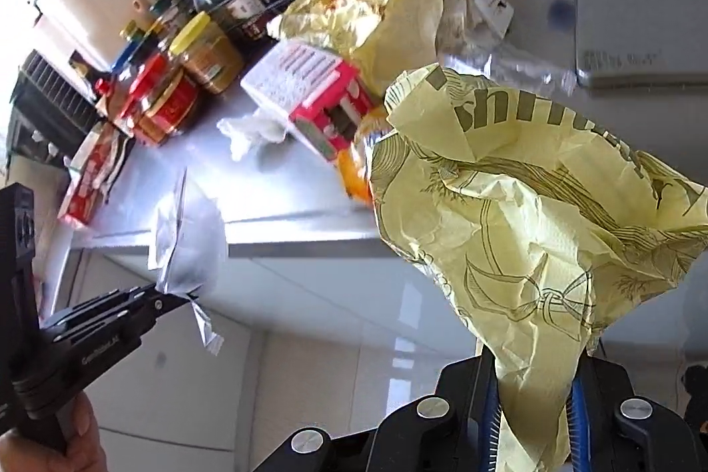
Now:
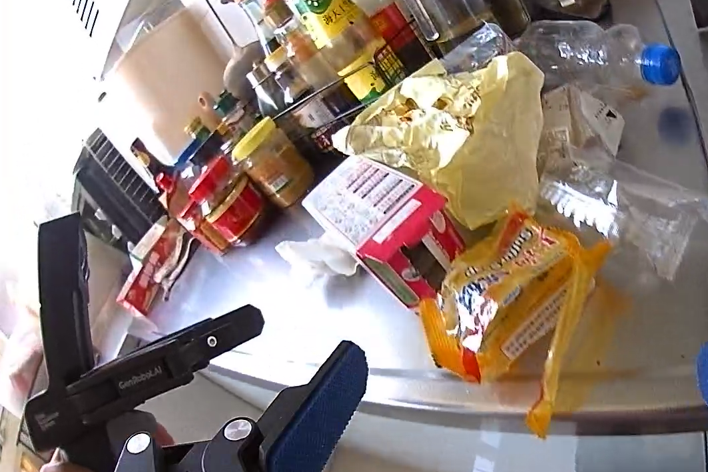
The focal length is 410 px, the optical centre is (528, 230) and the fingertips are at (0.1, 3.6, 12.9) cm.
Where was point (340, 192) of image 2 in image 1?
[273, 70]
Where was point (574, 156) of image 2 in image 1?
[466, 37]
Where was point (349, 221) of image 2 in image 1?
[282, 92]
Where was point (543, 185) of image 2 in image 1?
[439, 59]
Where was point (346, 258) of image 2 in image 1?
[276, 127]
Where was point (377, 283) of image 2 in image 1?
[303, 144]
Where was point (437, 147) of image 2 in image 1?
[355, 30]
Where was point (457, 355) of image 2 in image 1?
[366, 190]
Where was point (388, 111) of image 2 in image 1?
[316, 1]
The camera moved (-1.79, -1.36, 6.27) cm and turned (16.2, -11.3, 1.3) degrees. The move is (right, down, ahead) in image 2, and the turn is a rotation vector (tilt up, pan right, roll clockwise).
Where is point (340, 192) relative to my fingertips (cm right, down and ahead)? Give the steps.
Same point in image 1: (273, 70)
Lens distortion: too large to triangulate
Depth by eye ≈ 25.9 cm
Right of the camera ≈ -12.9 cm
Down from the camera ≈ -2.6 cm
Offset = (right, down, depth) − fingertips = (-12.9, -2.6, 25.9) − (0.1, 3.6, 12.9) = (-13.0, -6.2, 13.0) cm
Would closing now pinch that exact spot? no
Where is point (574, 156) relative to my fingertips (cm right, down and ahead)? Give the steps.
Same point in image 1: (466, 37)
Lens distortion: too large to triangulate
Depth by eye ≈ 24.9 cm
Right of the camera = (x − centre x) × depth / focal length = (574 − 528) × 24.9 / 410 = 2.8 cm
Down from the camera = (y − centre y) × depth / focal length = (156 − 230) × 24.9 / 410 = -4.5 cm
Offset = (right, down, depth) − fingertips = (2.8, -4.5, 24.9) − (0.1, 3.6, 12.9) = (2.7, -8.1, 12.0) cm
Would closing now pinch that exact spot? no
